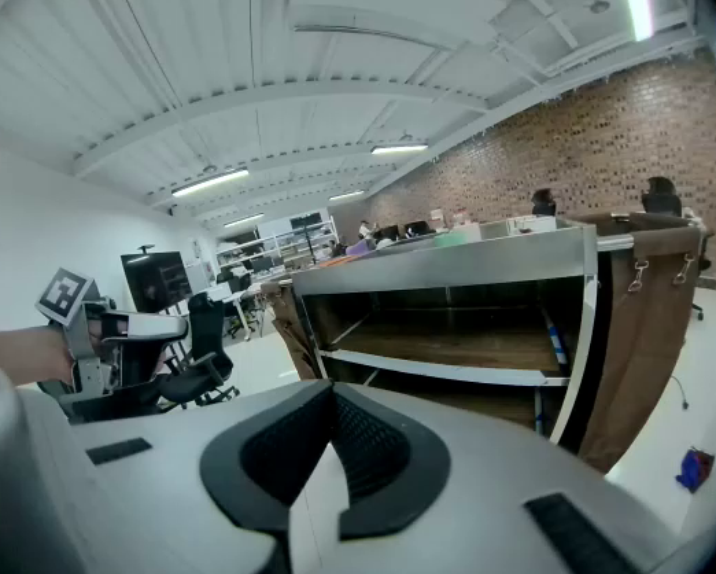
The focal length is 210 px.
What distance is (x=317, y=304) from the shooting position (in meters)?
0.730

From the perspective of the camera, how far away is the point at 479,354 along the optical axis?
507mm

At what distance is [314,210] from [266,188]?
1382 mm

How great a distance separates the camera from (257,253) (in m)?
4.787

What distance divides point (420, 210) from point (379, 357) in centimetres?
502.8

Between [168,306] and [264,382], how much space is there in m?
1.513

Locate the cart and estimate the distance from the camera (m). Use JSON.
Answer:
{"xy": [480, 290], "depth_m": 0.733}

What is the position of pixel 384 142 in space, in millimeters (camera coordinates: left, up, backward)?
(-594, 2893, -3653)

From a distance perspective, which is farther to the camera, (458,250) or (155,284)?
(155,284)

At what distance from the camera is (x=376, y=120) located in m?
2.772

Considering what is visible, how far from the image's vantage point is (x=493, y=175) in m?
3.075

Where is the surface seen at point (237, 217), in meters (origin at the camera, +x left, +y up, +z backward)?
(2.902, 1.691, -4.397)

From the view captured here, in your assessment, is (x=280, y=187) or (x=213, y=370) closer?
(x=213, y=370)

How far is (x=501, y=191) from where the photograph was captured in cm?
306.4

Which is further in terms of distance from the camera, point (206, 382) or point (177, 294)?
point (177, 294)

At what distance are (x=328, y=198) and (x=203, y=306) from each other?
452.6cm

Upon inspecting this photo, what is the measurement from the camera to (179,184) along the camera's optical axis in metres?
2.519

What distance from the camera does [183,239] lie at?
333.4cm
